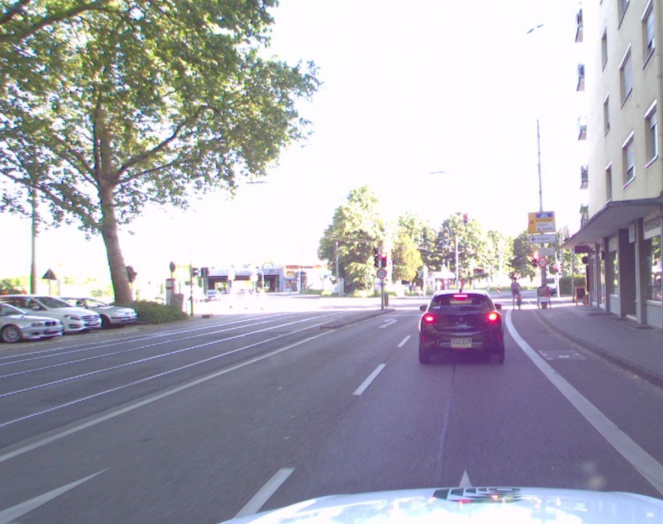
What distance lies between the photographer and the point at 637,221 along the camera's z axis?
1435 centimetres

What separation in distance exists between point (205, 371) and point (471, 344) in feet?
16.3

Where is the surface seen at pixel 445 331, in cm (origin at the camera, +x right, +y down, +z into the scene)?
(217, 129, 974)

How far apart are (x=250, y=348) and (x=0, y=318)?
35.7 ft

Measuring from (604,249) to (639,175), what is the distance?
24.8ft

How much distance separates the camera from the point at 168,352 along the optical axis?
1467 cm

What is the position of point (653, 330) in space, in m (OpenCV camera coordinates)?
(8.33, 1.74, 12.29)

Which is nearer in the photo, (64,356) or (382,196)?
(64,356)

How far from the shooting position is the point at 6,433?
22.5ft

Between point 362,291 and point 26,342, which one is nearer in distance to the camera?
point 26,342

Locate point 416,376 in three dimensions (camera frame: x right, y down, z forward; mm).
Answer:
(1504, 1938, 9084)

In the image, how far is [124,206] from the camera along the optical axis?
33449mm

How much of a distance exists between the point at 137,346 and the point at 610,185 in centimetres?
1763

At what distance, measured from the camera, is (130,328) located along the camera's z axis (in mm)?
27937

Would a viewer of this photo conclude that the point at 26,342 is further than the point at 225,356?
Yes

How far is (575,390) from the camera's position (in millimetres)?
6978

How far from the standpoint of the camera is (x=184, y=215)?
37529mm

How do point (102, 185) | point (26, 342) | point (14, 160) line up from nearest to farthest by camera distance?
point (26, 342), point (14, 160), point (102, 185)

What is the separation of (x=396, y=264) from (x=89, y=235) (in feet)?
176

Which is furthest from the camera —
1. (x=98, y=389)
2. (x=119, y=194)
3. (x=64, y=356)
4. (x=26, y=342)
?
(x=119, y=194)

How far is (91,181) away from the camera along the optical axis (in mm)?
34550

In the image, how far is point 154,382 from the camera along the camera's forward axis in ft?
32.1

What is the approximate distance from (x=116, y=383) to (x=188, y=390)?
1.82m
